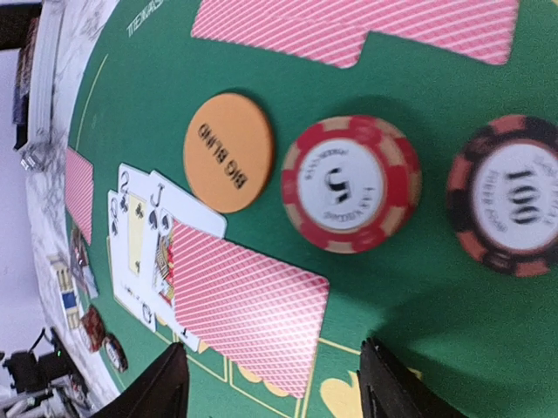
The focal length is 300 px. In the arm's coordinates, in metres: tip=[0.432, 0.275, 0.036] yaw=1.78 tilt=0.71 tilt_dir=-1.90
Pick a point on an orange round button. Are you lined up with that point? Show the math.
Orange round button: at (229, 135)
Going straight down, the gripper lands at: (305, 334)
Offset right in the image ≈ -0.032 m
Offset up in the image ≈ 0.077 m
Image right, in the arm's axes = (cos(yaw), sin(yaw)) = (cos(1.78), sin(1.78)) = (-0.208, 0.978)
Image up, in the arm's axes = (-sin(yaw), cos(yaw)) = (-0.978, -0.208)
Move = offset right * image right + offset up * image up = -0.032 * (-0.208, 0.978) + 0.077 * (-0.978, -0.208) = (-0.069, -0.047) m
Goal = tip + move = (0.432, 0.275) + (-0.069, -0.047) = (0.363, 0.228) m
Length of the move = sqrt((-0.069)^2 + (-0.047)^2) = 0.083 m
Lined up (within 0.02 m)? 0.083 >= 0.02, so no
